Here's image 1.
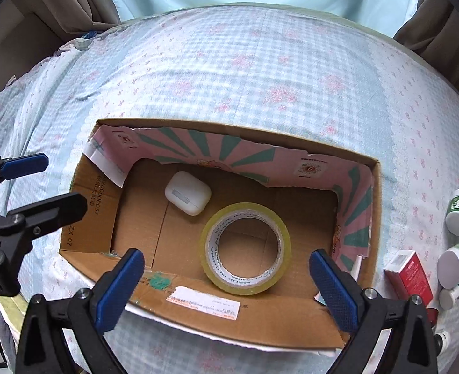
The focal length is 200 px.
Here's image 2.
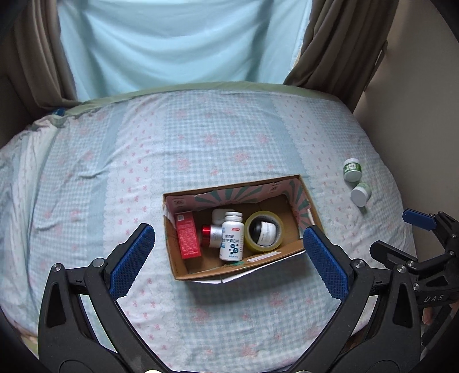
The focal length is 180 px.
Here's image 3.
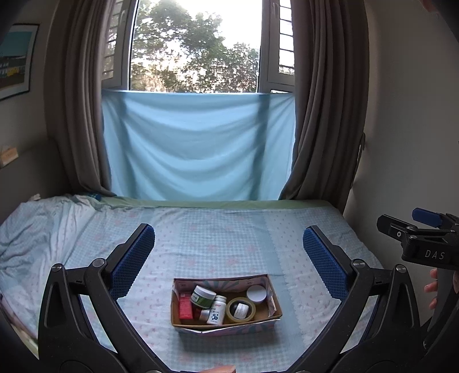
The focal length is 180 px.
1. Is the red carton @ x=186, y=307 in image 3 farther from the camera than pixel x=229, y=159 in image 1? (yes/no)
yes
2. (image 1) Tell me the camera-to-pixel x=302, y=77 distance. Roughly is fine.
280 mm
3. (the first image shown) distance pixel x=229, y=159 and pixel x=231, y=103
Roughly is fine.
121 mm
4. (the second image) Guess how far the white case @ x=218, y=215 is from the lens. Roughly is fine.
413 mm
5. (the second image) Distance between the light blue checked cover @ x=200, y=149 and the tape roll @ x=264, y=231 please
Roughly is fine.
298 mm
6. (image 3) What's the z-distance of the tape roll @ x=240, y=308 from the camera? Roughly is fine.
436 mm
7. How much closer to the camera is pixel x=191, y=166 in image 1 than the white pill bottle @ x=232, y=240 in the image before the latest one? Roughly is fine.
91 mm
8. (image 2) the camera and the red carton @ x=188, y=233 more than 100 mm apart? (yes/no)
yes
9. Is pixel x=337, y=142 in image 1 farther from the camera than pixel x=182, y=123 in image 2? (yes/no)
no
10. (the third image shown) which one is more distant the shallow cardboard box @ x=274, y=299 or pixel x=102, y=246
pixel x=102, y=246
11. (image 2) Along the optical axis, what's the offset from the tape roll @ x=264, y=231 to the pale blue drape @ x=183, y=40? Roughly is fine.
300 mm
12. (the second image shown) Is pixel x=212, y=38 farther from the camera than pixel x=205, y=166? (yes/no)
yes
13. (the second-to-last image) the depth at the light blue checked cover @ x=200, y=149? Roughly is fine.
521 mm
